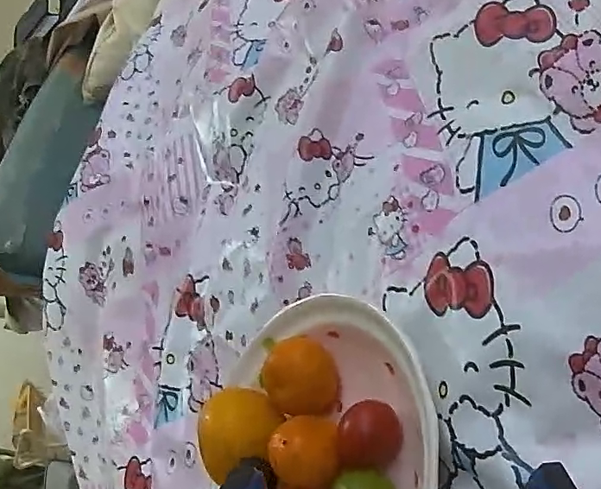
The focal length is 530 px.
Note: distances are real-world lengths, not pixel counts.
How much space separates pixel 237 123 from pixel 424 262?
28.4 centimetres

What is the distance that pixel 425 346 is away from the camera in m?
0.24

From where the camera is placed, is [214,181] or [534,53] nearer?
[534,53]

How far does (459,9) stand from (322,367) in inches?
9.33

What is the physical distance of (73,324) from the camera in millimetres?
575

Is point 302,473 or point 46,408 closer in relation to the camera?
point 302,473

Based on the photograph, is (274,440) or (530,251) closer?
(530,251)

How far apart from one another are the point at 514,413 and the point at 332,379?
11.4 cm

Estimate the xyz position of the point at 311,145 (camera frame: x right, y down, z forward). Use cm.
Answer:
(0.6, -6.8, 36.2)

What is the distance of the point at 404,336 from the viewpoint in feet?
0.76

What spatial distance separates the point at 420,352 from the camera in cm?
24.0

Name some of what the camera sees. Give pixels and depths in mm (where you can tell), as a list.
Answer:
- blue cushion (29,196): 646 mm
- plate (413,404)

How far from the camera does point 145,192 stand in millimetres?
582

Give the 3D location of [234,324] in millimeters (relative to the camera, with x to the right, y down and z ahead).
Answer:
(-47, 55, 372)

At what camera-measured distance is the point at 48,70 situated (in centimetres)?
87.4

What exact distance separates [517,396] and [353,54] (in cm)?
27.4

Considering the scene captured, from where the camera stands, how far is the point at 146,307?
51.9 cm

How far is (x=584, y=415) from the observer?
0.17 m
